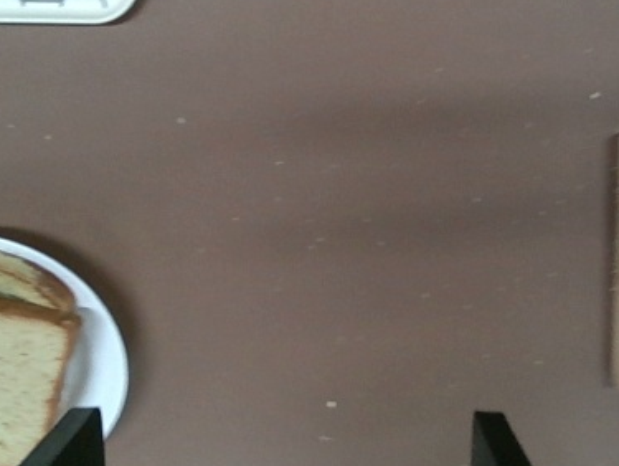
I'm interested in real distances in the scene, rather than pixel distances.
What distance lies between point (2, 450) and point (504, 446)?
19.14 inches

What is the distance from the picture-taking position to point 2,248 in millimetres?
485

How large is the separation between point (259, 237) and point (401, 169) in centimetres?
12.6

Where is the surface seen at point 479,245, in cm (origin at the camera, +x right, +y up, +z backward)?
(14.2, -1.0, -52.8)

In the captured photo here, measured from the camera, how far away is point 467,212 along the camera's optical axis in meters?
0.517

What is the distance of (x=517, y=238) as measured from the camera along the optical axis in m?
0.527

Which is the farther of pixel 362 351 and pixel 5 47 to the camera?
pixel 362 351

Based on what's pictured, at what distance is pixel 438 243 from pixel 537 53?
169 mm

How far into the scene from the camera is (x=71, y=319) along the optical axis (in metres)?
0.497

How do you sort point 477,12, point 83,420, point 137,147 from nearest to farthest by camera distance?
point 83,420 → point 477,12 → point 137,147

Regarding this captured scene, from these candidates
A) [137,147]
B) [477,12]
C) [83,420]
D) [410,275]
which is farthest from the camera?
[410,275]

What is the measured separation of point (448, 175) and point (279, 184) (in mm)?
134

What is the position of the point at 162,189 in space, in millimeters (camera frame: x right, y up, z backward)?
(-114, 35, -504)

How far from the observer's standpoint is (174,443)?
58.8cm

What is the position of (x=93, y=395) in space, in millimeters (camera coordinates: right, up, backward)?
(-177, -133, -539)

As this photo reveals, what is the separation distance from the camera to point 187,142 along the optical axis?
491mm

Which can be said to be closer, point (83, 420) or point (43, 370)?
point (83, 420)

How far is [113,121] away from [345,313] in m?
0.243

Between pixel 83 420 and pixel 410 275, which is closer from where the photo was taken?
pixel 83 420

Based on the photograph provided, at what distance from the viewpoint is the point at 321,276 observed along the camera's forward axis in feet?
1.753

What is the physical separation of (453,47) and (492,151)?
0.291 feet

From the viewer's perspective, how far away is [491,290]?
0.543m

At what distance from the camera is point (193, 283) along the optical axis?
534 millimetres
